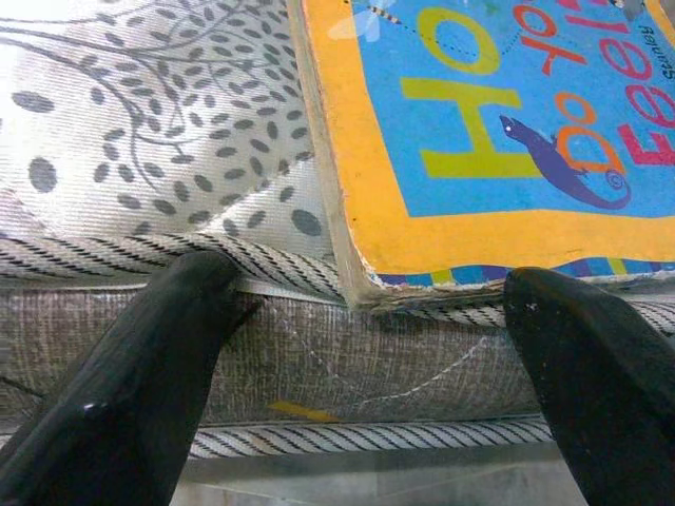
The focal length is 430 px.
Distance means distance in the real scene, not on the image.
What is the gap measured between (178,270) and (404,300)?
0.158 ft

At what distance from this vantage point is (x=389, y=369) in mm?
107

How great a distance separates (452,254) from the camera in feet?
0.33

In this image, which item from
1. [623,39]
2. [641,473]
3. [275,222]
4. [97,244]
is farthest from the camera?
[623,39]

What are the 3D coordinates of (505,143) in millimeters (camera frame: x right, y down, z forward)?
(46, -30, 122)

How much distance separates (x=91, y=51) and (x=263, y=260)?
0.243 feet

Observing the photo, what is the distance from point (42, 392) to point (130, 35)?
0.309 feet

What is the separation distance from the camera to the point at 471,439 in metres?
0.13

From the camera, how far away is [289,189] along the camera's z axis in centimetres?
11.0

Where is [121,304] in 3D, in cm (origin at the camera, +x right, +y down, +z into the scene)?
(-4.7, 1.1, 9.1)

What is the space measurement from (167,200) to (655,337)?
3.94 inches

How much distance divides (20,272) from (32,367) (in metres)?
0.02

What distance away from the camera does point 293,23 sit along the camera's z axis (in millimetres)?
129

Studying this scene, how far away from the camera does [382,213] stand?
10.1cm

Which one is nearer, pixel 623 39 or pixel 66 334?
pixel 66 334

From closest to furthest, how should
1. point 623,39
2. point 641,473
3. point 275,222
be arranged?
point 641,473 < point 275,222 < point 623,39

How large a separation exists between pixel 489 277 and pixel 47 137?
109mm

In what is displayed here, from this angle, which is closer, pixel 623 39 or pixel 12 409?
pixel 12 409

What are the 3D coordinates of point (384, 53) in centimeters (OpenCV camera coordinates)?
(1.2, -5.7, 12.4)

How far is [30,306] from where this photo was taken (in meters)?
0.09

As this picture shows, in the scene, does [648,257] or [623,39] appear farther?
[623,39]

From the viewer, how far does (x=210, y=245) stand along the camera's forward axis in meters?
0.09

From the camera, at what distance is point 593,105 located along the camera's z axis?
14.1 centimetres
